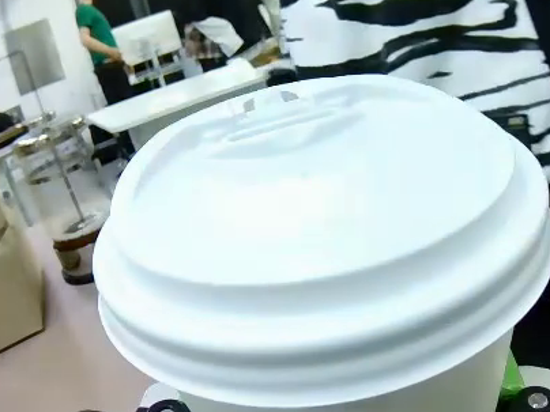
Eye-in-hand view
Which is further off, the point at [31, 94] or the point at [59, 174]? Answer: point at [31, 94]
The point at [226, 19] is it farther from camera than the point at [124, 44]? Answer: nope
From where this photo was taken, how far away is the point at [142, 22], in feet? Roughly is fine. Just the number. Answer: 16
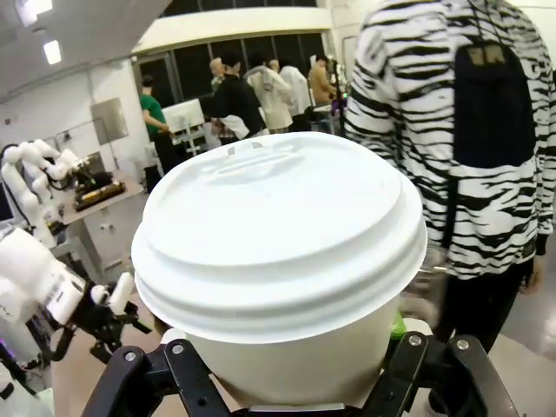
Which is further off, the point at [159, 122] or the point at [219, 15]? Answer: point at [219, 15]
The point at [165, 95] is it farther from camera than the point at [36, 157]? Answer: yep
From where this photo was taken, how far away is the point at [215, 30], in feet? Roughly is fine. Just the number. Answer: 19
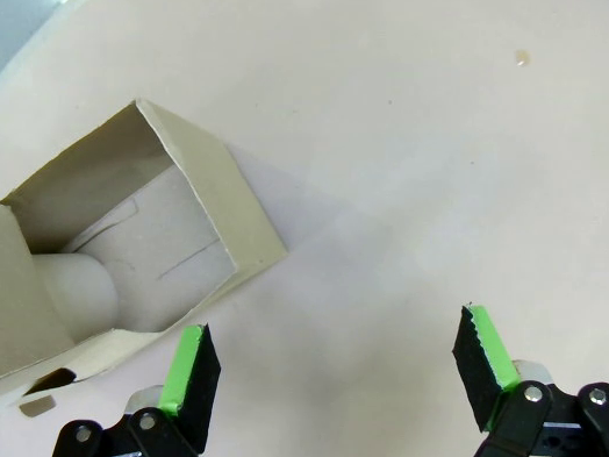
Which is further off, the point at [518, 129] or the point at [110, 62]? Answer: point at [110, 62]
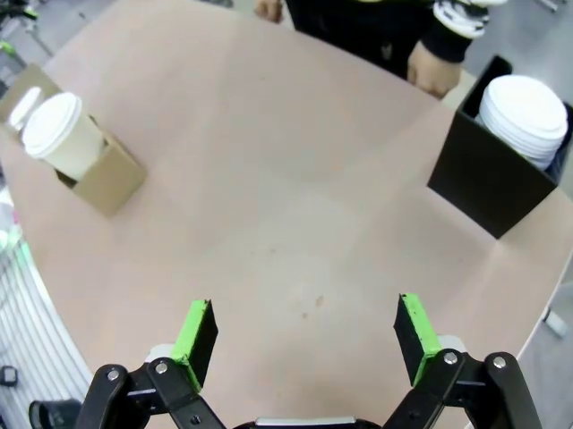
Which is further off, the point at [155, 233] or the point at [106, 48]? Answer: point at [106, 48]
